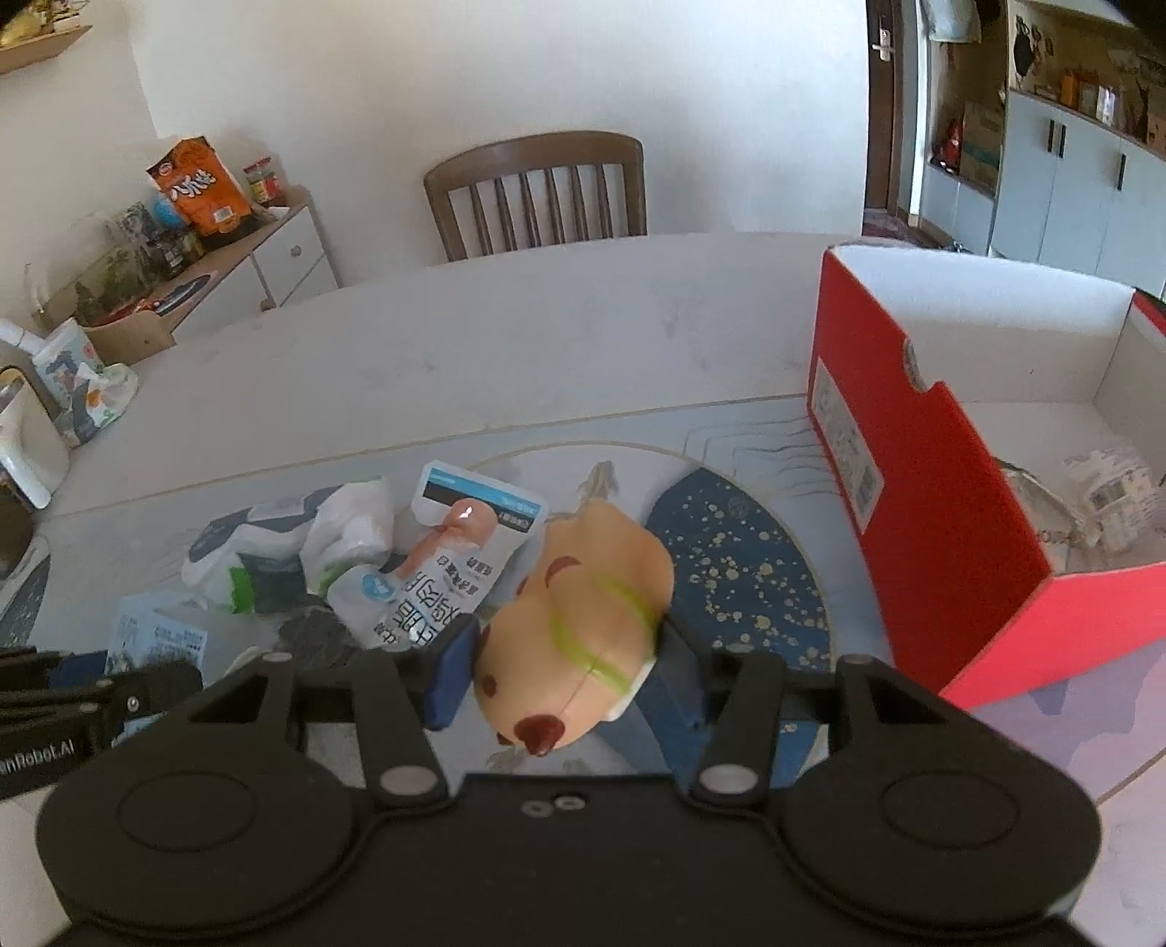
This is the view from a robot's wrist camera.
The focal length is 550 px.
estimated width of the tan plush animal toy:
4 cm
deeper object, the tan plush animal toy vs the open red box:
The open red box
